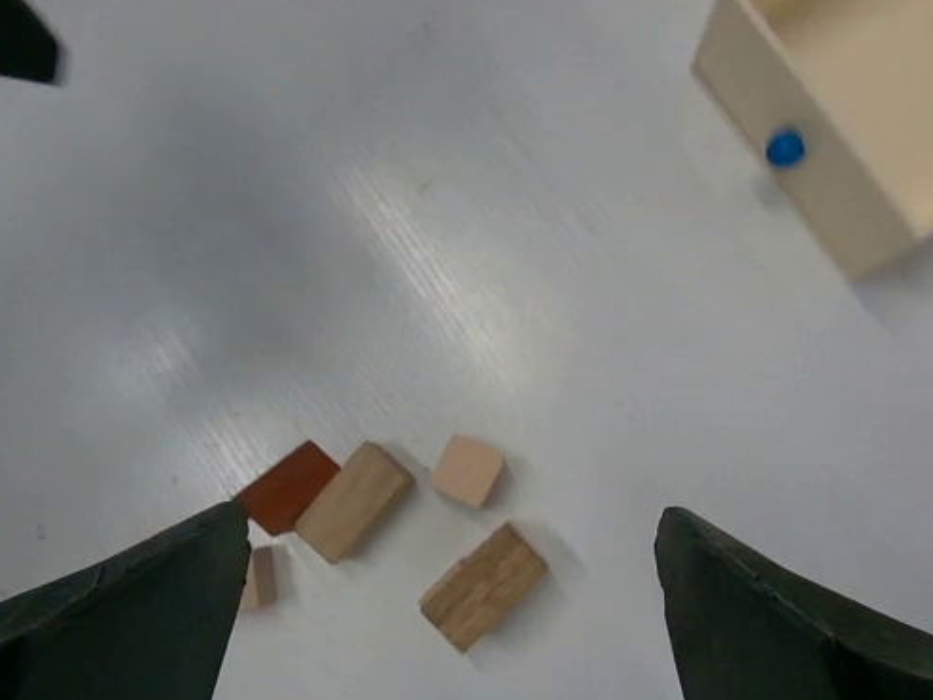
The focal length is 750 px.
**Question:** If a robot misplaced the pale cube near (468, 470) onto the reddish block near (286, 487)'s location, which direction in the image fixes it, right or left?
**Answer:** Right.

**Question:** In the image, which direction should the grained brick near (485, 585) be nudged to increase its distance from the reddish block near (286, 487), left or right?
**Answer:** Right.

